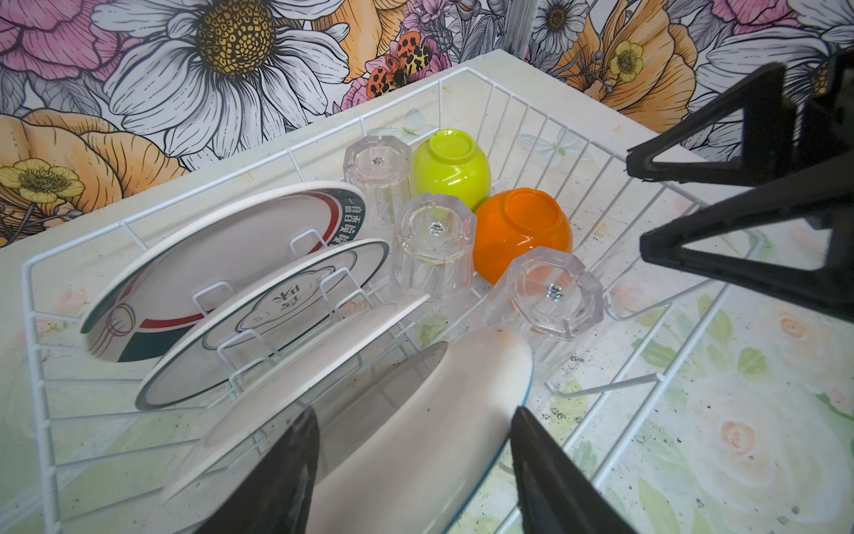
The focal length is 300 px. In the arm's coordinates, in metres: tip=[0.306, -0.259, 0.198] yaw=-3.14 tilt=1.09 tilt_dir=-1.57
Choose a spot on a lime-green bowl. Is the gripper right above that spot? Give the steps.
Lime-green bowl: pixel (452, 171)
Where the gripper would land: (413, 467)
Gap right in the image ~ 0.042 m
Gap up in the image ~ 0.254 m
Image right, in the arm's axes = (cos(yaw), sin(yaw)) = (cos(-3.14), sin(-3.14)) = (-1.000, -0.002)
Image up, in the arm's axes = (-sin(yaw), cos(yaw)) = (0.002, -1.000)
Move = gap right * image right + gap up * image up = 0.042 * (-1.000, -0.002) + 0.254 * (0.002, -1.000) = (-0.041, -0.254) m
New position = tip + move = (0.306, -0.259) + (-0.041, -0.254) = (0.265, -0.513) m
Length of the move = sqrt((-0.041)**2 + (-0.254)**2) = 0.257 m
Lined up (within 0.02 m)? 0.257 >= 0.02, so no
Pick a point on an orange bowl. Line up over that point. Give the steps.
Orange bowl: pixel (523, 221)
Where the gripper would land: (413, 467)
Gap right in the image ~ 0.106 m
Gap up in the image ~ 0.182 m
Image right, in the arm's axes = (cos(yaw), sin(yaw)) = (cos(-3.14), sin(-3.14)) = (-1.000, -0.002)
Image up, in the arm's axes = (-sin(yaw), cos(yaw)) = (0.002, -1.000)
Move = gap right * image right + gap up * image up = 0.106 * (-1.000, -0.002) + 0.182 * (0.002, -1.000) = (-0.106, -0.182) m
New position = tip + move = (0.306, -0.259) + (-0.106, -0.182) = (0.200, -0.441) m
Length of the move = sqrt((-0.106)**2 + (-0.182)**2) = 0.211 m
Lined up before moving (within 0.02 m)? 0.211 >= 0.02, so no
